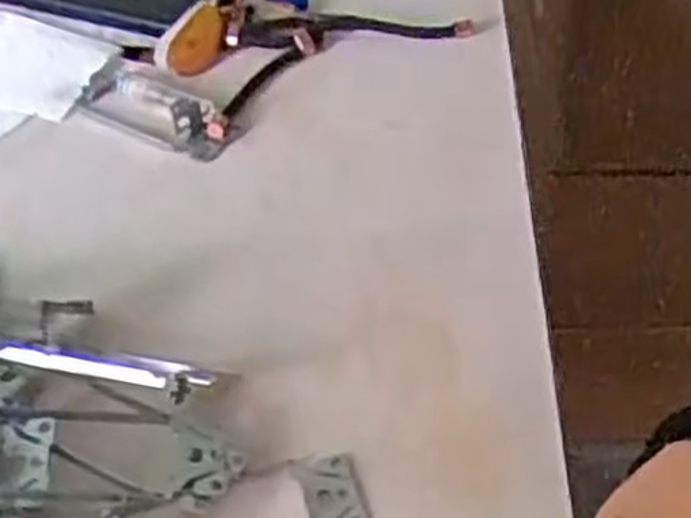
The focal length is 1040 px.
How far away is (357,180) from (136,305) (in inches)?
4.85

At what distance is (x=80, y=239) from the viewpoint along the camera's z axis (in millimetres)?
465

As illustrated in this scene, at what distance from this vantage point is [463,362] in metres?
0.40

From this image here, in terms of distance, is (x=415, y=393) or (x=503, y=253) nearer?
(x=415, y=393)

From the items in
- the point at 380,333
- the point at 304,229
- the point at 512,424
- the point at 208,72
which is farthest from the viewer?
the point at 208,72

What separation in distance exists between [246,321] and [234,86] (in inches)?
6.47

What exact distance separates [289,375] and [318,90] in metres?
0.19

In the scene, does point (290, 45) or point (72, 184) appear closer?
point (72, 184)

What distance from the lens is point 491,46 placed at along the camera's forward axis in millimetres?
557

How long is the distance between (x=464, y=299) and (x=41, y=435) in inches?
6.82

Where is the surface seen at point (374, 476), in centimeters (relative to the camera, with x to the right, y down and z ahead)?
(1.1, 7.8, 37.0)

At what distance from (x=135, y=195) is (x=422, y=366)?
6.57 inches

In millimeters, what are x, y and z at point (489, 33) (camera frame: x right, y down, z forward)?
(77, -120, 556)

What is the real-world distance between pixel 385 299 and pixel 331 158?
0.324ft

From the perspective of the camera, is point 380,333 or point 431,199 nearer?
point 380,333

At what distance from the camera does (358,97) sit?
531 millimetres

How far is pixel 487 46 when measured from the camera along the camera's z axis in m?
0.56

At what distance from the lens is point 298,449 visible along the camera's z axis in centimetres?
37.6

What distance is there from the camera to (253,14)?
567 mm

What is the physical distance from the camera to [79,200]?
488 millimetres

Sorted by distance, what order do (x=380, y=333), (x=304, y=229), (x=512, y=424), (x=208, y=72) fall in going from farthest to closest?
(x=208, y=72)
(x=304, y=229)
(x=380, y=333)
(x=512, y=424)

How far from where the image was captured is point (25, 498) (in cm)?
34.4

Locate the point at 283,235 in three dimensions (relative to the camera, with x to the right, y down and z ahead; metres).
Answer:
(-0.028, -0.010, 0.468)
